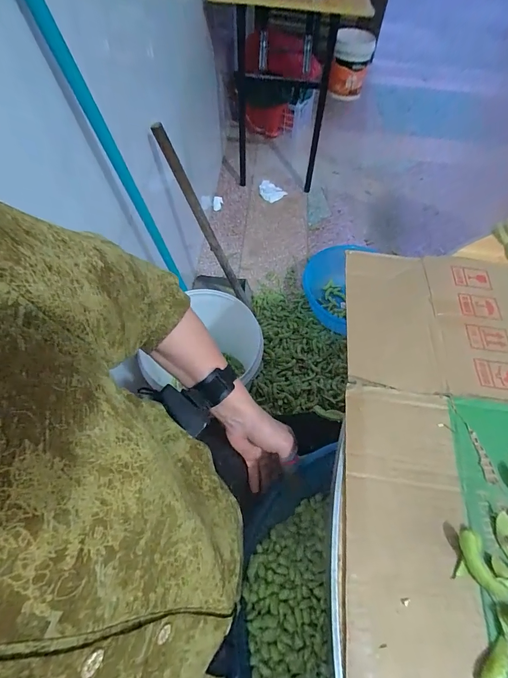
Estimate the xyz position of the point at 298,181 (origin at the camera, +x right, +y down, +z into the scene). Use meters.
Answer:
(0.264, -0.906, 1.910)

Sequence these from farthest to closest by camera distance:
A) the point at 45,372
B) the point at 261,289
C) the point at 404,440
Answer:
the point at 261,289 > the point at 404,440 > the point at 45,372

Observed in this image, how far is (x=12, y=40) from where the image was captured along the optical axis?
452 mm

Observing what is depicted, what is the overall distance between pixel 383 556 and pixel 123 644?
0.700 ft

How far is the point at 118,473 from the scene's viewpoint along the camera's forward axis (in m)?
0.211

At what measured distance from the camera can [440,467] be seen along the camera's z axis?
1.094 ft

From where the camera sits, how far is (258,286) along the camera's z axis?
4.809 ft

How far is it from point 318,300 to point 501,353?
3.292ft

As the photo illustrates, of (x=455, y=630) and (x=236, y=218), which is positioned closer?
(x=455, y=630)

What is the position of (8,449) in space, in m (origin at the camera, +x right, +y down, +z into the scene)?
(-0.114, 0.051, 0.164)

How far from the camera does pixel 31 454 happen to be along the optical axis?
172 mm

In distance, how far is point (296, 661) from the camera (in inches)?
16.40

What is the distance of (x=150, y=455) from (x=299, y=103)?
7.059 feet

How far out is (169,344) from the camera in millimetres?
400

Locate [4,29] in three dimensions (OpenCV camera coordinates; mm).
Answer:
(-315, -394, 442)

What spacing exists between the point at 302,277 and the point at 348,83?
157.3 cm

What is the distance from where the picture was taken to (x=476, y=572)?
279mm

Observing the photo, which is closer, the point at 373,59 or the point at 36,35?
the point at 36,35

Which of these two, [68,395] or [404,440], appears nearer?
[68,395]

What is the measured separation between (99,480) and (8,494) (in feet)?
0.152

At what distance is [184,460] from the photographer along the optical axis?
0.383 metres

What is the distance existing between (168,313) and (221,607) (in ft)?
0.925

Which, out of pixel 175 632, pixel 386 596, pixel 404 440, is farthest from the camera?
pixel 404 440
